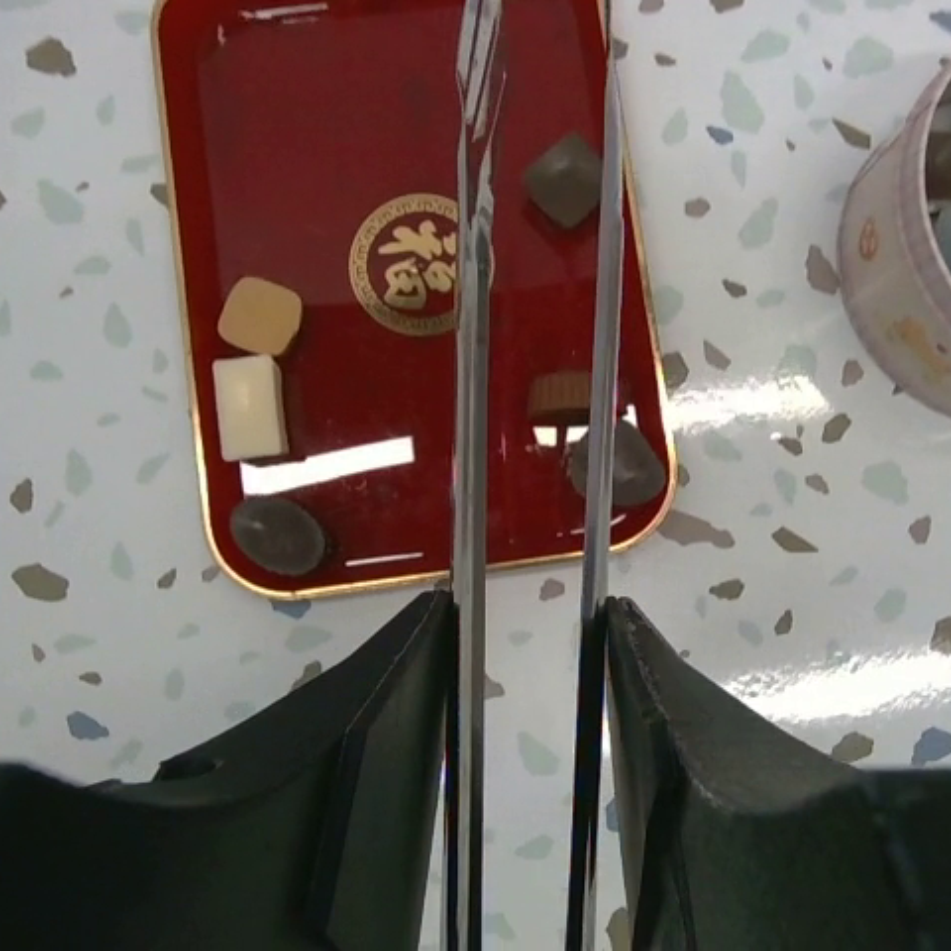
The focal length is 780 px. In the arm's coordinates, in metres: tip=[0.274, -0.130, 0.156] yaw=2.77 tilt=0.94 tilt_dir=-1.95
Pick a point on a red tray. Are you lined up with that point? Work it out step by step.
Red tray: pixel (321, 119)
Spot straight below the gripper: (536, 585)
Gap right in the image: about -0.086 m
Gap up in the image: about 0.180 m
Image right, in the arm's axes = (cos(yaw), sin(yaw)) = (cos(2.77), sin(2.77)) = (-0.932, 0.363)
Image up, in the arm's axes = (-sin(yaw), cos(yaw)) = (-0.363, -0.932)
Move = gap right * image right + gap up * image up = -0.086 * (-0.932, 0.363) + 0.180 * (-0.363, -0.932) = (0.015, -0.199) m
Target = tip + move = (0.274, -0.130) + (0.015, -0.199) = (0.289, -0.329) m
Length of the move = sqrt(0.015^2 + (-0.199)^2) = 0.200 m
Lined up (within 0.02 m)? 0.200 >= 0.02, so no
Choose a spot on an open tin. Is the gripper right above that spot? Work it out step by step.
Open tin: pixel (894, 256)
Spot straight below the gripper: (536, 585)
Gap right in the image: about 0.119 m
Gap up in the image: about 0.112 m
Image right, in the arm's axes = (cos(yaw), sin(yaw)) = (cos(2.77), sin(2.77)) = (-0.932, 0.363)
Image up, in the arm's axes = (-sin(yaw), cos(yaw)) = (-0.363, -0.932)
Move = gap right * image right + gap up * image up = 0.119 * (-0.932, 0.363) + 0.112 * (-0.363, -0.932) = (-0.152, -0.061) m
Target = tip + move = (0.274, -0.130) + (-0.152, -0.061) = (0.122, -0.191) m
Length of the move = sqrt((-0.152)^2 + (-0.061)^2) = 0.164 m
Lined up (within 0.02 m)? 0.164 >= 0.02, so no
